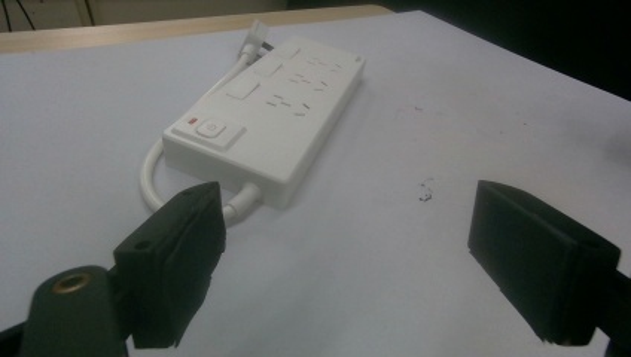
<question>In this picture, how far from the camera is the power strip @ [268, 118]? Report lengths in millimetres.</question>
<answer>The depth is 227mm.</answer>
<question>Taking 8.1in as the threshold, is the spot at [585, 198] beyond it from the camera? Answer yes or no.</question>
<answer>yes</answer>
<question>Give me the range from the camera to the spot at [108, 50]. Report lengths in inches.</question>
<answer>11.7in or so.</answer>
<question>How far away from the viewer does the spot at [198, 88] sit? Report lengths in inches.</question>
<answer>Roughly 11.0in.</answer>
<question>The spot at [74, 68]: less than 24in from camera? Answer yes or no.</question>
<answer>yes</answer>
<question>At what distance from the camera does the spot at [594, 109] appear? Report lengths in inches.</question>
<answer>The spot at [594, 109] sits about 16.3in away.</answer>
